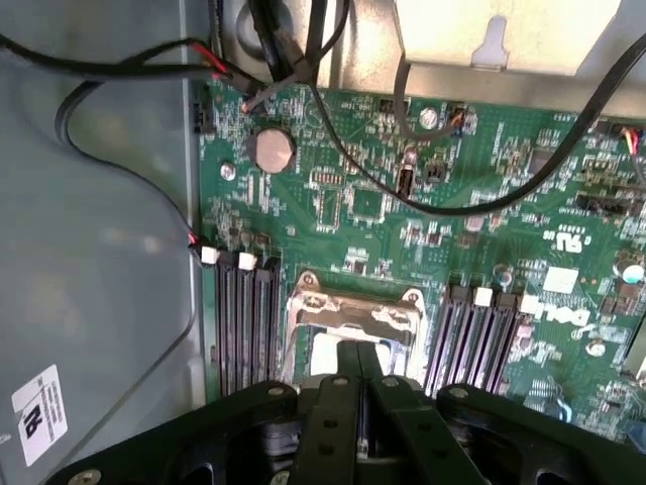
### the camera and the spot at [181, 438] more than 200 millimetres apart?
No

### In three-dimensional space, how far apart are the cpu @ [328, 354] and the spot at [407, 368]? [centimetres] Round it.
Roughly 4 centimetres

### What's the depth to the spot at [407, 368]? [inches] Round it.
Roughly 9 inches

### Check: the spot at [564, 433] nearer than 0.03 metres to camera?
No

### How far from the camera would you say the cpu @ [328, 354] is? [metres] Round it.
Roughly 0.22 metres

